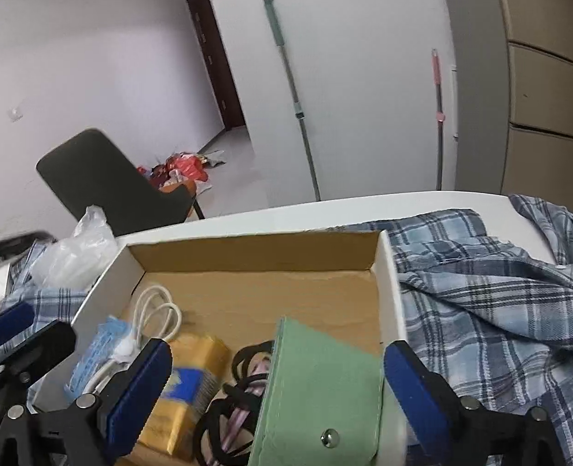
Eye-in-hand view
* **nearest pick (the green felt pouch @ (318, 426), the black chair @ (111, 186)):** the green felt pouch
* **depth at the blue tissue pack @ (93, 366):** 15.1 centimeters
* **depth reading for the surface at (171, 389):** 14.3 centimeters
